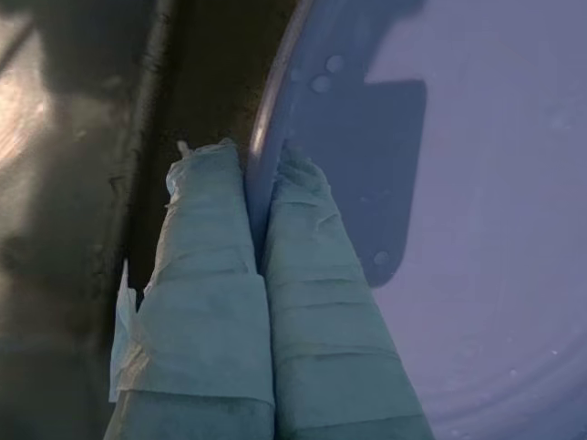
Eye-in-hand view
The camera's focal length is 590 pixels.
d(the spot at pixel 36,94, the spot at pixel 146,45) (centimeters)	7.4
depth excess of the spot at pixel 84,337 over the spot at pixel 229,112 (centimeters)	9.3
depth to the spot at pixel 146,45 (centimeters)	34.9
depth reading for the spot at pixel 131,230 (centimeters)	37.7
